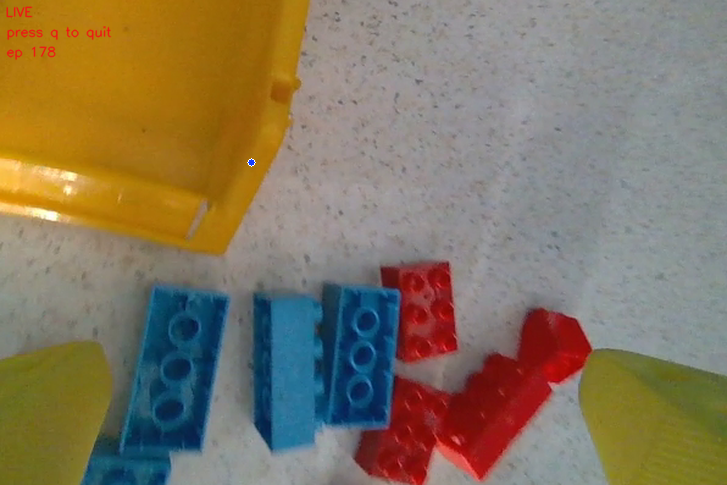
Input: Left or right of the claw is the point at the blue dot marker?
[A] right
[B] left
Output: [B]
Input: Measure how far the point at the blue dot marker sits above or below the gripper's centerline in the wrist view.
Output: up: 0.4 inches
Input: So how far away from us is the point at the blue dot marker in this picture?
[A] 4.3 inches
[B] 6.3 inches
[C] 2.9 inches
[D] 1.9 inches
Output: [B]
